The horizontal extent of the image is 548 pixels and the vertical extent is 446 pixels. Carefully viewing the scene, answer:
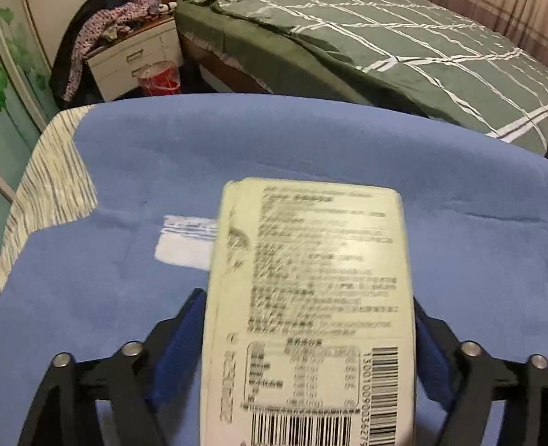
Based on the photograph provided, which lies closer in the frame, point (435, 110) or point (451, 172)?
point (451, 172)

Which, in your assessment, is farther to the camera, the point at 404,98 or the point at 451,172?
the point at 404,98

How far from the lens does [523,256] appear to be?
4.58 inches

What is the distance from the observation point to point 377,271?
0.096 m

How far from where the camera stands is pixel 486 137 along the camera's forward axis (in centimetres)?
14.5

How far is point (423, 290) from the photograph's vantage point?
4.68 inches

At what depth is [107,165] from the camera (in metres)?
0.166

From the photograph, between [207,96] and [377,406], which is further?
[207,96]

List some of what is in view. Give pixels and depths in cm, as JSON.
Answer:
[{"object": "blue cloth", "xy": [498, 286], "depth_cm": 11.2}, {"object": "pale carton box", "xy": [309, 321], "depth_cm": 8.9}, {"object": "white paper strip", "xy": [183, 242], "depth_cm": 14.1}, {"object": "nightstand", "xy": [132, 57], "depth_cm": 126.4}, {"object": "green bed", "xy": [366, 35], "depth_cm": 72.5}]

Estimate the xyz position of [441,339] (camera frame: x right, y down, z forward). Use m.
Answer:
(0.056, 0.040, 0.073)

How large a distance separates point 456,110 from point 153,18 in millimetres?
1737

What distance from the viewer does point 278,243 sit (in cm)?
10.3

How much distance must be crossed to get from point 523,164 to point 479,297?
0.114m

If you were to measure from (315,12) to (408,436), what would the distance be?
1271 millimetres

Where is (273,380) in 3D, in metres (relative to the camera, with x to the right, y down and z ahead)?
(-0.001, 0.052, 0.079)

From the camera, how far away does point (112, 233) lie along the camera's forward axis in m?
0.146

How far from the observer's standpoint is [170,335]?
0.082m

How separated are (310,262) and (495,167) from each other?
0.489 feet
